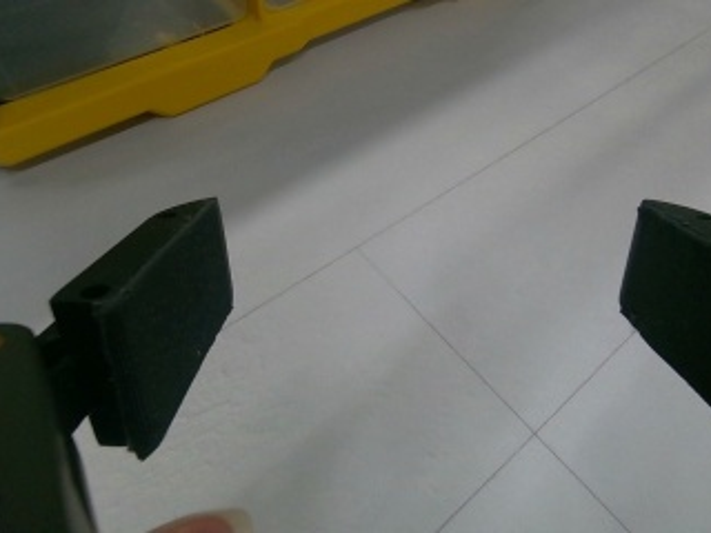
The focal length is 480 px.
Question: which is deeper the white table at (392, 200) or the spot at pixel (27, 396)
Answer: The farther one is the white table at (392, 200).

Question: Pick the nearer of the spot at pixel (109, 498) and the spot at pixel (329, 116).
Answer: The spot at pixel (109, 498), it seems.

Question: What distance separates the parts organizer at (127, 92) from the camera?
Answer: Estimated at 21.0 centimeters.

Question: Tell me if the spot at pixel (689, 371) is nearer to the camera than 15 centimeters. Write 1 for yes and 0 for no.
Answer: 1

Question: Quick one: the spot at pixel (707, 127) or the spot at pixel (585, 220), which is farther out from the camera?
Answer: The spot at pixel (707, 127) is deeper.

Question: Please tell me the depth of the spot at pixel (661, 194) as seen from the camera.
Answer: The depth is 20.8 centimeters.

